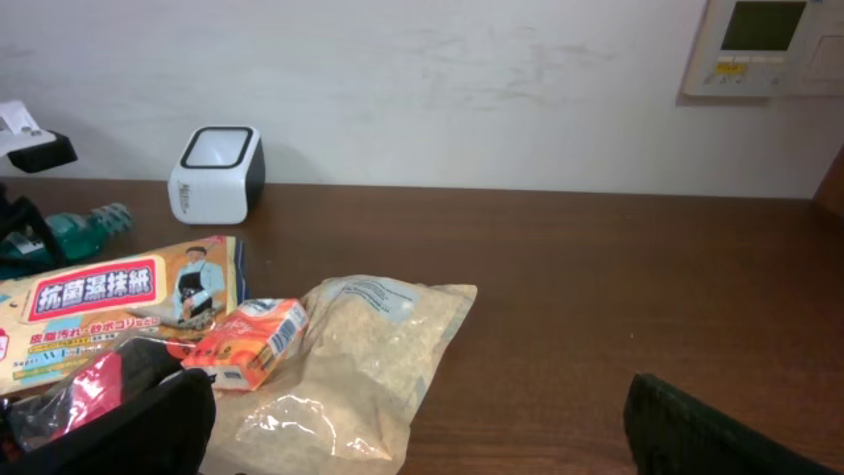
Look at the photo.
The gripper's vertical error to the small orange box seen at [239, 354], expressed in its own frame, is 11.0 cm down.
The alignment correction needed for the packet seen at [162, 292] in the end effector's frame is 20.6 cm left and 11.1 cm down.
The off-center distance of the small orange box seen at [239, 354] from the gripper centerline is 11.5 cm left.
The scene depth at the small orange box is 27.2 cm.
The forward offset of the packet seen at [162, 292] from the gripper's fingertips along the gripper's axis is 21.8 cm.
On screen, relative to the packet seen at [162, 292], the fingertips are lower.
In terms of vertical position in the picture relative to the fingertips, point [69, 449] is further down.
